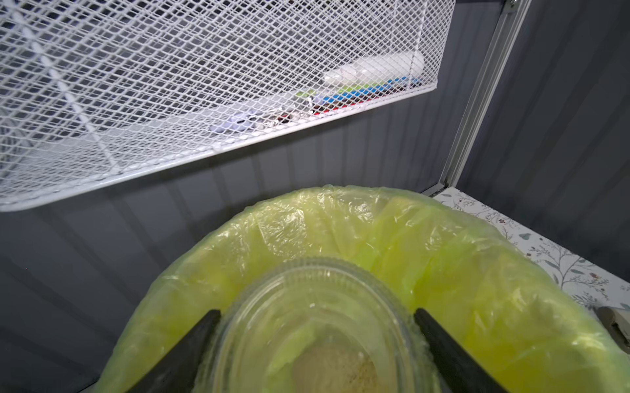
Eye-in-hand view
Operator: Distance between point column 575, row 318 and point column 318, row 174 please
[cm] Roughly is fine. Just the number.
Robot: 34
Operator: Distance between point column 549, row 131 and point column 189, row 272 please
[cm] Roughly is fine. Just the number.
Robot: 72
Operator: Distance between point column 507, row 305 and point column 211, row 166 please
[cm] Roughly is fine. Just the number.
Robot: 33
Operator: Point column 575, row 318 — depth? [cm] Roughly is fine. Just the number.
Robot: 13
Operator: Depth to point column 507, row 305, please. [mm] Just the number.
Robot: 144
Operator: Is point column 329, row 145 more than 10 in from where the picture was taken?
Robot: yes
